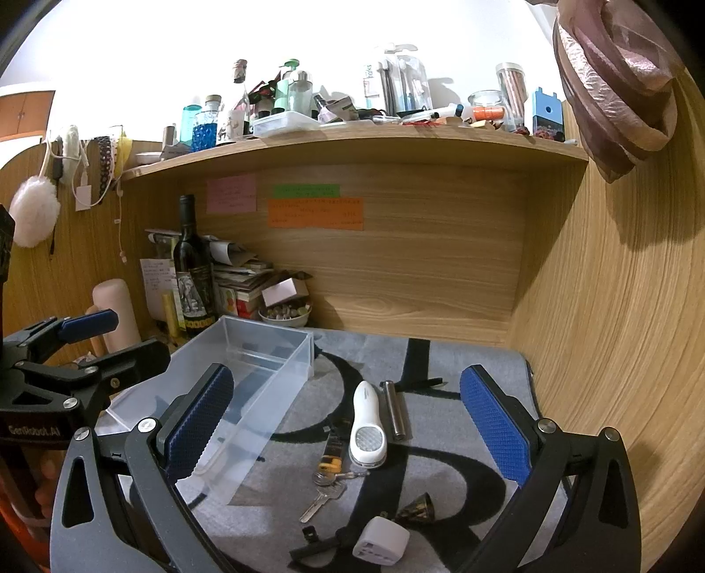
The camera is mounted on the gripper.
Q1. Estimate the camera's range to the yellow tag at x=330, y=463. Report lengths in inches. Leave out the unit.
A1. 9.6

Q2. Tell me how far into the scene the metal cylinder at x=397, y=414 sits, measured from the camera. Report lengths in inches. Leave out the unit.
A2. 12.4

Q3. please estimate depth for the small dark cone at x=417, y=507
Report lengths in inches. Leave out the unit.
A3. 7.1

